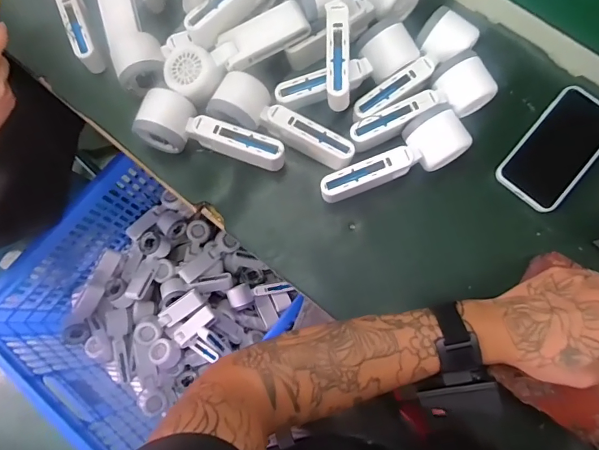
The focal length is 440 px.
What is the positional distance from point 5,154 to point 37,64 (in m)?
0.297

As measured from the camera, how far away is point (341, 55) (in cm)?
43.8

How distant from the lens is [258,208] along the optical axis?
502 millimetres

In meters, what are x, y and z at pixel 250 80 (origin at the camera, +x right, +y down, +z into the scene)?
(-0.054, -0.159, 0.483)

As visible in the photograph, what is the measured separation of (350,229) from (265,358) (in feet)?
0.586

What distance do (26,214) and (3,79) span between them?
0.375 metres

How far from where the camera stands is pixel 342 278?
47.6 cm

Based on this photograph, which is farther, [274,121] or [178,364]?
[178,364]

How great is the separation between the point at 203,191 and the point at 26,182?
1.573 ft

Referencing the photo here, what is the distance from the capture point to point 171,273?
1017mm

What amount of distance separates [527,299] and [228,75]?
0.372m

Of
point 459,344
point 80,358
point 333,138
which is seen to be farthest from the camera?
point 80,358

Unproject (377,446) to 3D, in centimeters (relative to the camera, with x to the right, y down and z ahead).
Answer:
(9.8, 27.8, 55.1)

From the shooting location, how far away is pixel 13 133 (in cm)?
75.5

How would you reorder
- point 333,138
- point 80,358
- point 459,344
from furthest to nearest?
point 80,358 > point 333,138 > point 459,344

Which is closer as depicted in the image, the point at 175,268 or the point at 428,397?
the point at 428,397

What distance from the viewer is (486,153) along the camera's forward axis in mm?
501

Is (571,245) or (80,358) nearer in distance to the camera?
(571,245)

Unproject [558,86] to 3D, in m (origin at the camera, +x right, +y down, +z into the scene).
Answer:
(0.299, -0.160, 0.507)

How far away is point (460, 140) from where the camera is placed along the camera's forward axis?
46.6 cm

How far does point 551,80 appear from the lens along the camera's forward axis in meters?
0.508

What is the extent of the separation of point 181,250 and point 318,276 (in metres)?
0.702

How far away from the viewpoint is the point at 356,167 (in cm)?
46.6
